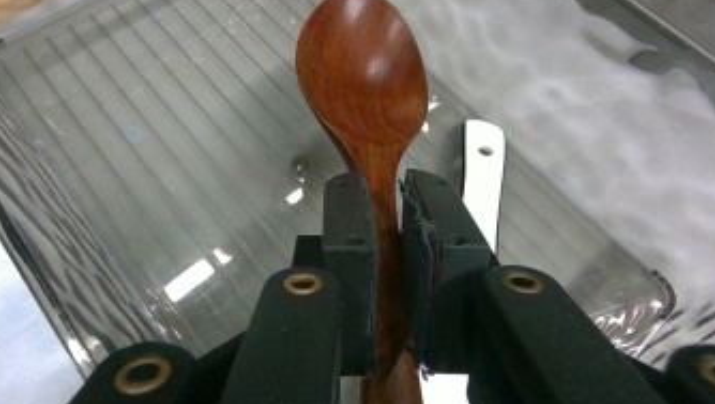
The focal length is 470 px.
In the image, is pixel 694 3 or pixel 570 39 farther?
pixel 694 3

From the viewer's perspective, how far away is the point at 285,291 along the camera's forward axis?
2.75 inches

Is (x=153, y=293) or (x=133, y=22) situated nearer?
(x=153, y=293)

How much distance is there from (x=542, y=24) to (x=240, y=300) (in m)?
0.14

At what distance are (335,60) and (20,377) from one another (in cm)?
13.9

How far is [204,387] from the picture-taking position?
2.45 inches

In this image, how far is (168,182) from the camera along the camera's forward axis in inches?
6.76

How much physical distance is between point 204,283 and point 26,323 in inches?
2.30

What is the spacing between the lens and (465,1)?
0.17 m

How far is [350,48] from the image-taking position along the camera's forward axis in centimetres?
12.5

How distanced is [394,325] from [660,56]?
0.354 feet

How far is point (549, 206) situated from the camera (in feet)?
0.60

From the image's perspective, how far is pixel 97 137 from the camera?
0.18 metres

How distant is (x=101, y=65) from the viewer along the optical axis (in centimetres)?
18.9

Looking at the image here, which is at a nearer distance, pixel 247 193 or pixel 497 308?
pixel 497 308

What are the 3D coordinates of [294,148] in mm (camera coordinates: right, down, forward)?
(-25, -21, 182)

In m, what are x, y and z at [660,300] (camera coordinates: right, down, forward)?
(0.109, 0.035, 0.171)

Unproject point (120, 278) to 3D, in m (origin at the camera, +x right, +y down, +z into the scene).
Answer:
(-0.080, 0.026, 0.154)

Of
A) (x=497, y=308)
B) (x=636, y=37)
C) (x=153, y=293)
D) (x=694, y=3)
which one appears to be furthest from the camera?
(x=694, y=3)

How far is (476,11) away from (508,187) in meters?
0.07

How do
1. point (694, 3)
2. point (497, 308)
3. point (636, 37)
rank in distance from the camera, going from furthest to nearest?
1. point (694, 3)
2. point (636, 37)
3. point (497, 308)

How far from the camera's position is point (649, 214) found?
0.16m

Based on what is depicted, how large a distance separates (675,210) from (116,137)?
201mm
